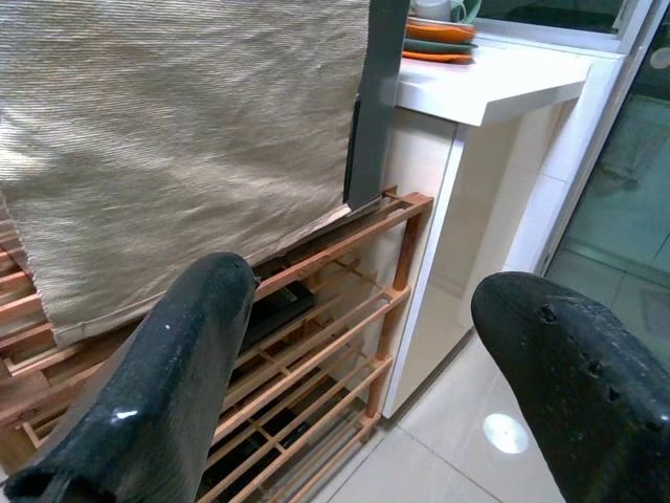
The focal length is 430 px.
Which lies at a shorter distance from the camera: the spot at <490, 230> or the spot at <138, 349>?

The spot at <138, 349>.

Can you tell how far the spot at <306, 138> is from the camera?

Its depth is about 398 mm.

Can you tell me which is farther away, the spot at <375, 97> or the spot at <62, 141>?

Probably the spot at <375, 97>.

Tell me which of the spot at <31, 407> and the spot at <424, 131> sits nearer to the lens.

It looks like the spot at <31, 407> is nearer.

